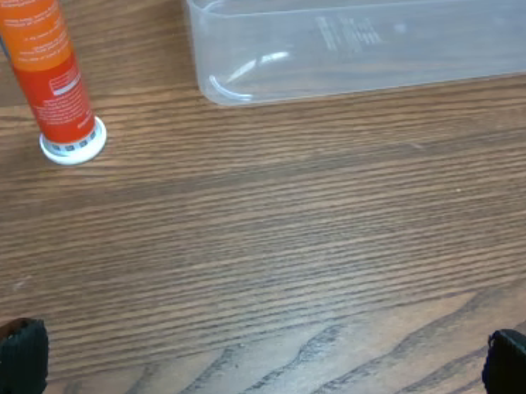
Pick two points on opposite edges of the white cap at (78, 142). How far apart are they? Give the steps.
Real span ~ 3.2 cm
Edge pixels: (46, 153), (106, 134)
Span in the image = sqrt((106 - 46)**2 + (153 - 134)**2) = 63 px
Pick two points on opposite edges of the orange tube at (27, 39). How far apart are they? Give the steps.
Real span ~ 2.6 cm
Edge pixels: (4, 49), (64, 24)
Span in the image = sqrt((64 - 4)**2 + (49 - 24)**2) = 65 px
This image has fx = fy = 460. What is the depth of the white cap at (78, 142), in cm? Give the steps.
Depth = focal length * real span / span in the image = 460 * 3.2 / 63 = 23.4 cm
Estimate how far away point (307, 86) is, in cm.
27.0
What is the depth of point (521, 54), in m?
0.288
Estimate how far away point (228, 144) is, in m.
0.255
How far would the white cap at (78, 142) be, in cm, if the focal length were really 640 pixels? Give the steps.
Depth = focal length * real span / span in the image = 640 * 3.2 / 63 = 32.5 cm
